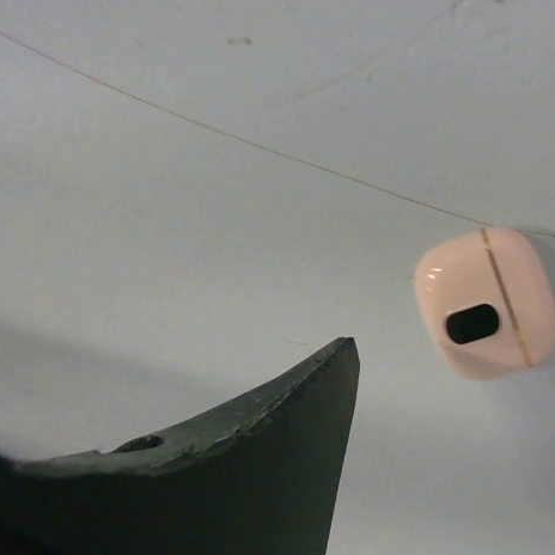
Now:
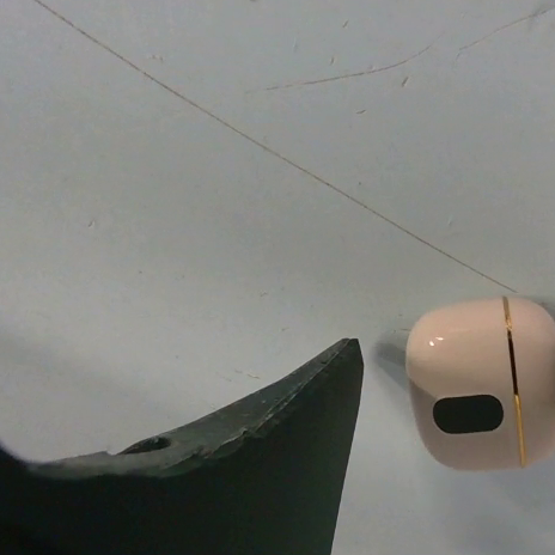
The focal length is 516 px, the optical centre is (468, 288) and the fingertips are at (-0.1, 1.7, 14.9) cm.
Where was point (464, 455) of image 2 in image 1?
[481, 364]
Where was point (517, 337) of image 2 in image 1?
[497, 254]
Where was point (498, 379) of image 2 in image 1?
[489, 290]
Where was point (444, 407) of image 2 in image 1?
[452, 321]
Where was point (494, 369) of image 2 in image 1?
[484, 282]
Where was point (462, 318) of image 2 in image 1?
[450, 249]
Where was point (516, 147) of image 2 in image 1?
[464, 109]
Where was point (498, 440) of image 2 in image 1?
[502, 344]
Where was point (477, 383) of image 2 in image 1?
[474, 296]
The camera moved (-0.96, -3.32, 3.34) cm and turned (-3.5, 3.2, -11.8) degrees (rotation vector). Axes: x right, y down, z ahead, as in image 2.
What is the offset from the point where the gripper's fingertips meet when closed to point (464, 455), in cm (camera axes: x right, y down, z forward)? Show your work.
Match in image 1: (481, 364)
Lens distortion: small
With the camera's turn undone = (481, 364) rotated by (3.5, -3.2, 11.8) degrees = (440, 330)
Shift in y = 330 - 455 = -125 px
Pixels from centre = 330 - 288 = 42 px
Depth = (focal length * move down - pixels from centre * move ahead) / shift = (516 * (-3.32) - 42 * 3.34) / (-125) = (-1713.12 - 140.28) / (-125) = -1853.4 / (-125) = 14.8 cm
Right of the camera = (x - centre x) * depth / focal length = (464 - 468) * 14.8 / 516 = -0.1 cm
Down from the camera = (y - centre y) * depth / focal length = (455 - 288) * 14.8 / 516 = 4.8 cm
Offset = (right, down, depth) - fingertips = (-0.1, 4.8, 14.8) - (-0.1, 1.7, 14.9) = (0.0, 3.1, -0.1) cm
Between the fingers? no
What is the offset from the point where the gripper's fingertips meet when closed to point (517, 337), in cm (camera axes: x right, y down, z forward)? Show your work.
Match in image 1: (497, 254)
Lens distortion: small
With the camera's turn undone = (497, 254) rotated by (3.5, -3.2, 11.8) degrees = (478, 226)
Shift in y = 226 - 337 = -111 px
Pixels from centre = 226 - 288 = -62 px
Depth = (focal length * move down - pixels from centre * move ahead) / shift = (516 * (-3.32) - (-62) * 3.34) / (-111) = (-1713.12 - (-207.08)) / (-111) = -1506.04 / (-111) = 13.6 cm
Right of the camera = (x - centre x) * depth / focal length = (517 - 468) * 13.6 / 516 = 1.3 cm
Down from the camera = (y - centre y) * depth / focal length = (337 - 288) * 13.6 / 516 = 1.3 cm
Offset = (right, down, depth) - fingertips = (1.3, 1.3, 13.6) - (-0.1, 1.7, 14.9) = (1.4, -0.4, -1.3) cm
Between the fingers? maybe
